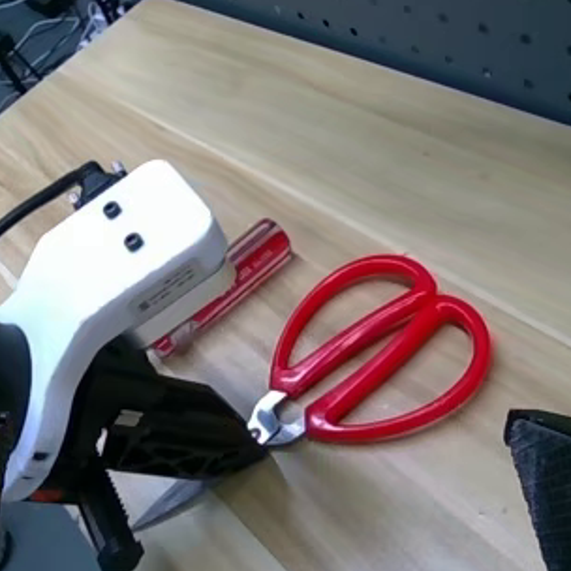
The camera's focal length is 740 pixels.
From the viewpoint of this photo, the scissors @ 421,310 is 12.0 in away.
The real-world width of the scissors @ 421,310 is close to 3.5 in.
